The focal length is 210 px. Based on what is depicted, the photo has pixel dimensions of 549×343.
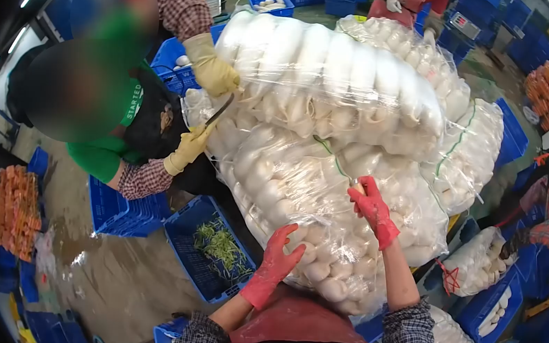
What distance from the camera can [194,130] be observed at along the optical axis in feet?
1.807

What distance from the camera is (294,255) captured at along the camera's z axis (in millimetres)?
435

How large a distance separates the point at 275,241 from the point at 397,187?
0.407 m

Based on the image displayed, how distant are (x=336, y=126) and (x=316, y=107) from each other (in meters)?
0.082

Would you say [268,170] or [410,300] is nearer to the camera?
[410,300]

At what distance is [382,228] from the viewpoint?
38.3 cm

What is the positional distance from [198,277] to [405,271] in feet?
3.926

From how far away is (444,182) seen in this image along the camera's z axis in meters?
0.566

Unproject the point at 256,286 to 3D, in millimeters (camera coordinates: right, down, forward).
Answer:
(-42, 241, 401)

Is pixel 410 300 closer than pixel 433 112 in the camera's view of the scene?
Yes

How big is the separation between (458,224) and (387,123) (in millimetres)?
1333

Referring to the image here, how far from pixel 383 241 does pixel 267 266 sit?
251mm

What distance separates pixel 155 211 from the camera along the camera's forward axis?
4.266ft

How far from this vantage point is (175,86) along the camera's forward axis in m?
1.145

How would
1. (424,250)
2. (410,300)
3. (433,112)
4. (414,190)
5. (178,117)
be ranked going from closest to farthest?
(410,300)
(433,112)
(424,250)
(414,190)
(178,117)

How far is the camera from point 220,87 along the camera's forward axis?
0.462m

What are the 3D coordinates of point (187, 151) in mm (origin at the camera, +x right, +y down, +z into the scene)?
(-232, -54, 535)

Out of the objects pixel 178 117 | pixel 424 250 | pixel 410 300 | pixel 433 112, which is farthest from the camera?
pixel 178 117

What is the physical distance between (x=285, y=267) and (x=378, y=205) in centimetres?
23.8

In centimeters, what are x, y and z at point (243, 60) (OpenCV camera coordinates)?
(-8.4, -28.2, 48.6)

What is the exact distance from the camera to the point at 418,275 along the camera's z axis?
1.169 metres

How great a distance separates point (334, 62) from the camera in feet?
1.595

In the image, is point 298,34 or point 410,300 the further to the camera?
point 298,34
